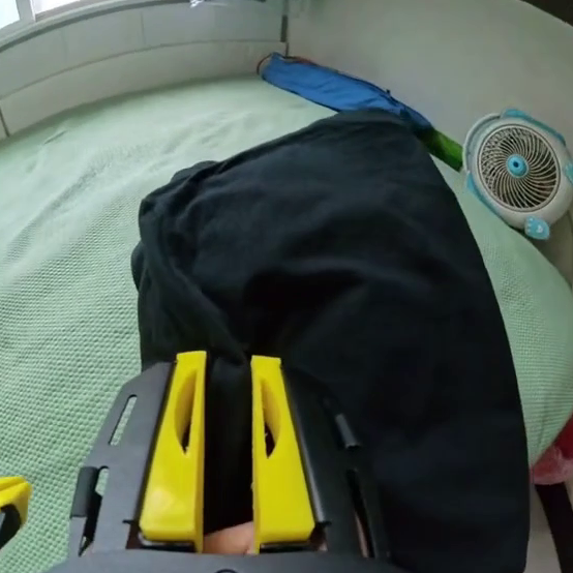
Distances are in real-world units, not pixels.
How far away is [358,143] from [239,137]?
518mm

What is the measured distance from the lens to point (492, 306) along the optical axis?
21.0cm

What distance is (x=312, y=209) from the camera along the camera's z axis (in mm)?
229

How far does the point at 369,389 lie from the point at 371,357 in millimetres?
20

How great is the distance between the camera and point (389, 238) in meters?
0.22

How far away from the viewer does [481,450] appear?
15.5 centimetres

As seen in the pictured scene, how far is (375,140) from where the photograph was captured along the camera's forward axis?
0.28 meters

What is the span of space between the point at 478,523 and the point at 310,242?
22.8 cm

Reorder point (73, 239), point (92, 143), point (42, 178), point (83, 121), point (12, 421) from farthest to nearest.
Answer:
point (83, 121), point (92, 143), point (42, 178), point (73, 239), point (12, 421)

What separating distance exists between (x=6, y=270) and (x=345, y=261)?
53.7 cm

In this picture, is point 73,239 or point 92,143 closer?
point 73,239

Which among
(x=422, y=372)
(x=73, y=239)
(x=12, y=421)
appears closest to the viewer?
(x=422, y=372)

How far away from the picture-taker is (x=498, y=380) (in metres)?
0.18

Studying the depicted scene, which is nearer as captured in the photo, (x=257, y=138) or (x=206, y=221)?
(x=206, y=221)

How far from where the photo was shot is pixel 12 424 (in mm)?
213

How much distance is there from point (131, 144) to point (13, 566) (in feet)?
2.91

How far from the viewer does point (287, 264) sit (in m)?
0.20

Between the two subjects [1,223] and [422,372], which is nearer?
[422,372]

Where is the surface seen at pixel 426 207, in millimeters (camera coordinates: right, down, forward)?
(122, -73, 242)

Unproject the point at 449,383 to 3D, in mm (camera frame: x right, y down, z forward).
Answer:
(112, 58, 175)

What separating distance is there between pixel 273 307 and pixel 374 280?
0.234 ft

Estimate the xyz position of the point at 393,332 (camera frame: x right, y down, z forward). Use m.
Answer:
(0.070, 0.027, 0.184)

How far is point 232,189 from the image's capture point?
24.1 centimetres
